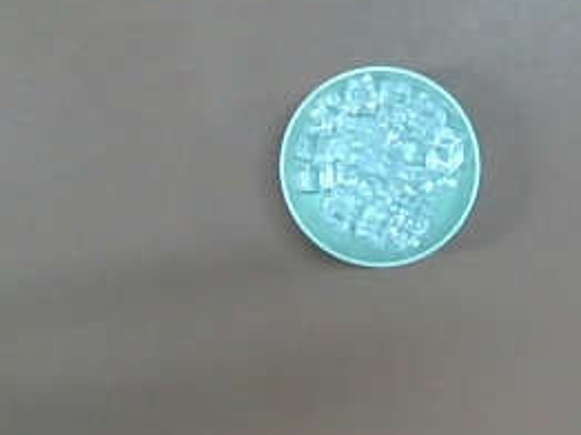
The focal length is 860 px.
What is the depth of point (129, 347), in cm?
65.2
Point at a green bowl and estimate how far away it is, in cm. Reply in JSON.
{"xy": [451, 205], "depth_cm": 59.3}
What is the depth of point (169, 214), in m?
0.636
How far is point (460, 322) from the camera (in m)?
0.645
